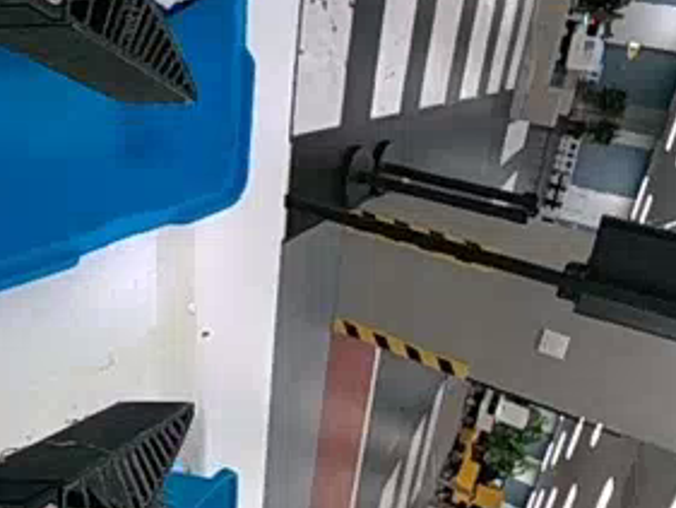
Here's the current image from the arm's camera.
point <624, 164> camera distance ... 1211 centimeters.
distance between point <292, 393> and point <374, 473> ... 269 centimeters.
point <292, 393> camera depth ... 276 centimeters.
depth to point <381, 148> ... 289 centimeters.
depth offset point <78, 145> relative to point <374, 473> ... -461 centimeters.
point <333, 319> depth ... 295 centimeters.
